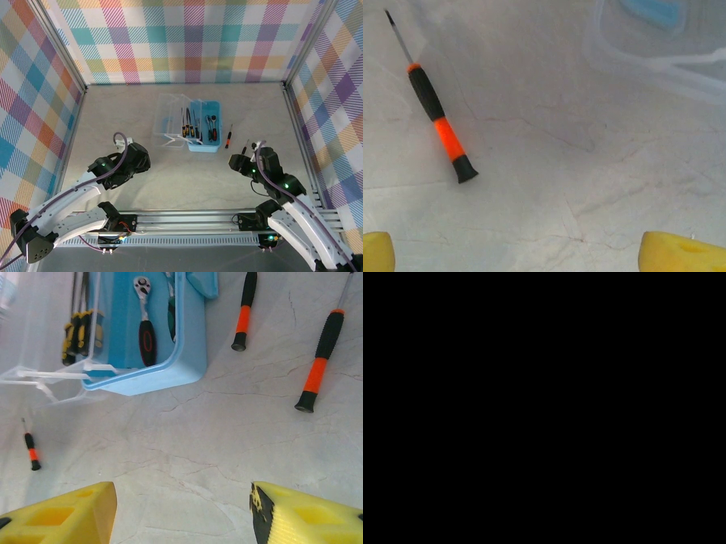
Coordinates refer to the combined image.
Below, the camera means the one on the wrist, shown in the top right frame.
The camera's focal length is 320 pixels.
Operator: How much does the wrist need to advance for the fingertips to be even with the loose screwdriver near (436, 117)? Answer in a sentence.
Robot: Moving straight along its axis, the tool tip reaches the level of the loose screwdriver near (436, 117) after 14.2 cm.
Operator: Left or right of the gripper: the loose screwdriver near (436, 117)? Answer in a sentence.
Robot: With respect to the fingers, the loose screwdriver near (436, 117) is located on the left.
